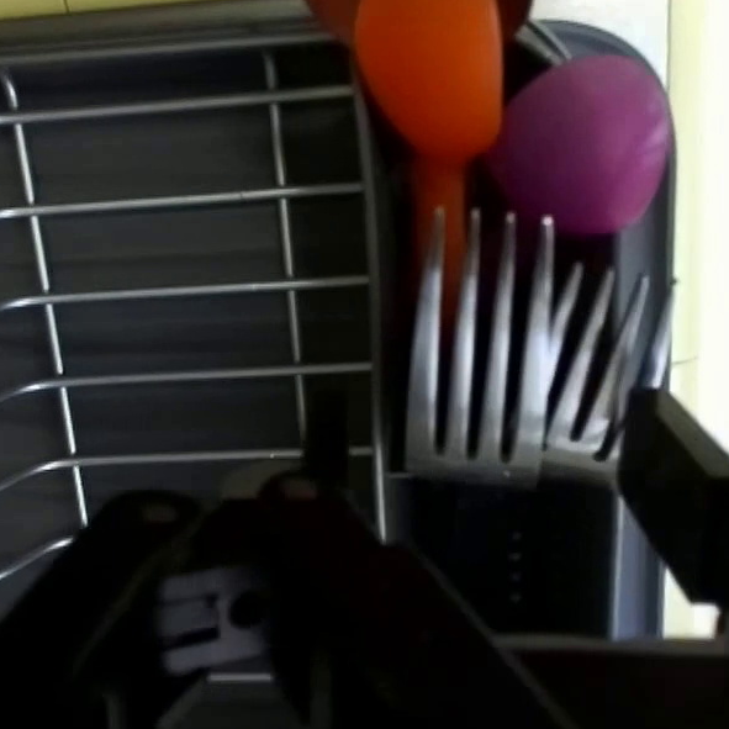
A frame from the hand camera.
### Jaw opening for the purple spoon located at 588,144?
roughly 3.2 centimeters

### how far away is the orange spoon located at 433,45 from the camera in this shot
roughly 16.2 centimeters

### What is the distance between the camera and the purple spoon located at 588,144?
roughly 16.7 centimeters

